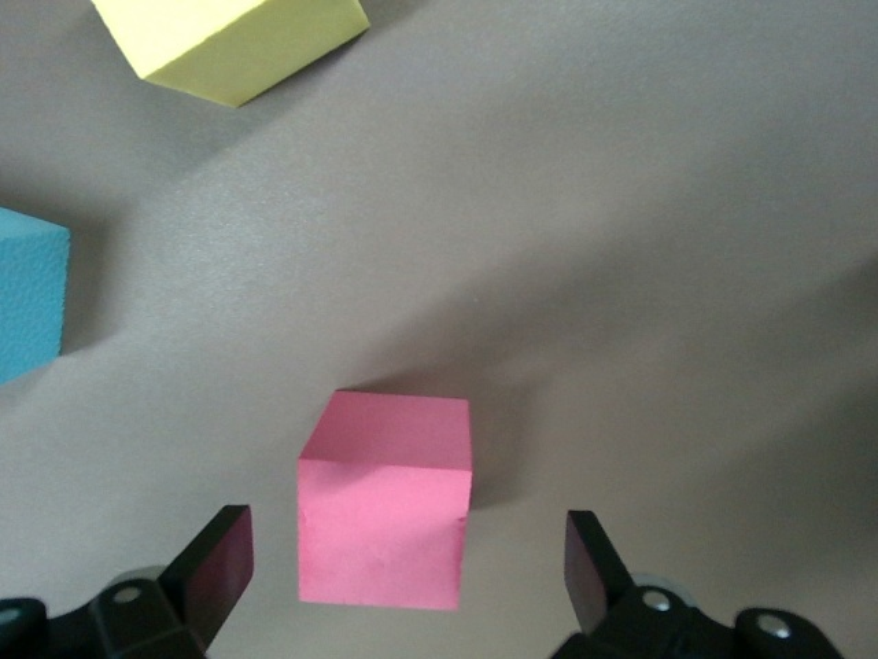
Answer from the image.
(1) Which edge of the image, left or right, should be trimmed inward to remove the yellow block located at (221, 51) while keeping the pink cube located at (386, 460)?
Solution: Left
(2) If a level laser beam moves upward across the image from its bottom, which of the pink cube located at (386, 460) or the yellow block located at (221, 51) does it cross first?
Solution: The pink cube
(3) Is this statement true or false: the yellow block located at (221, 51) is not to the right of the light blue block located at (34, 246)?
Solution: False
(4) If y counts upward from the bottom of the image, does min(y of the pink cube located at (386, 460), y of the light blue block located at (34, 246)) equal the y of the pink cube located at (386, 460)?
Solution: Yes
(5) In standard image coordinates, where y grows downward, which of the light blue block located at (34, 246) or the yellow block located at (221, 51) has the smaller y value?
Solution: The yellow block
